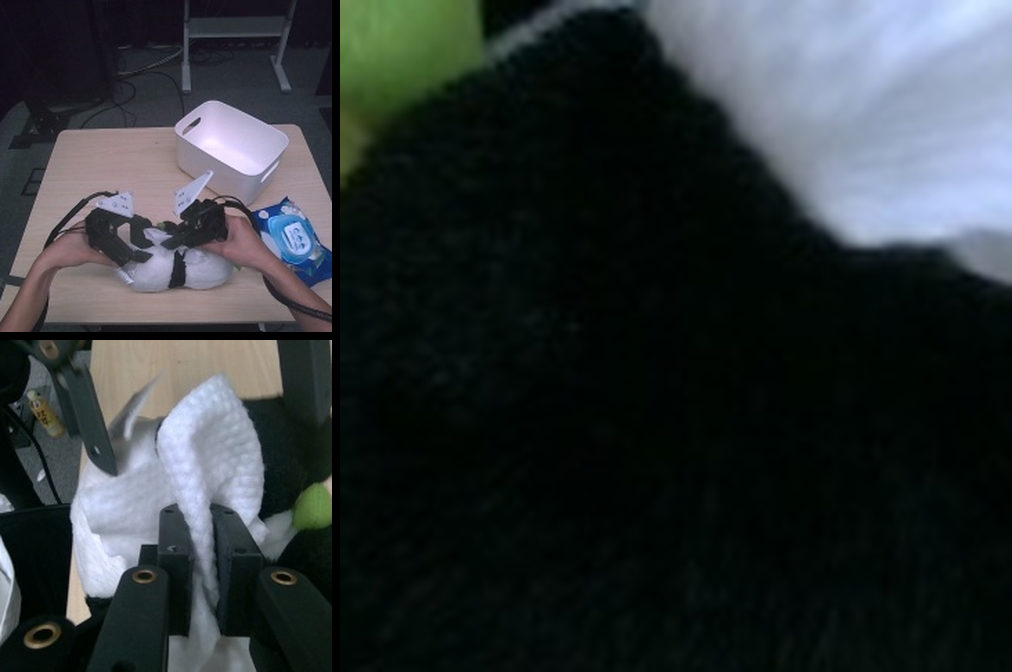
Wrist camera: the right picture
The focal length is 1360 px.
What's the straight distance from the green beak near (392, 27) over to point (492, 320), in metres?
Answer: Around 0.028 m.
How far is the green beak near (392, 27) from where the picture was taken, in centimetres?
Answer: Around 11.0 cm.
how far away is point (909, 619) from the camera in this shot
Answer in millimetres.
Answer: Around 100 mm.
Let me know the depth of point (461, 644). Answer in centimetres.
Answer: Around 9.9 cm.
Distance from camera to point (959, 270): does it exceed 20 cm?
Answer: No.
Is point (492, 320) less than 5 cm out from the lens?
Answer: No.
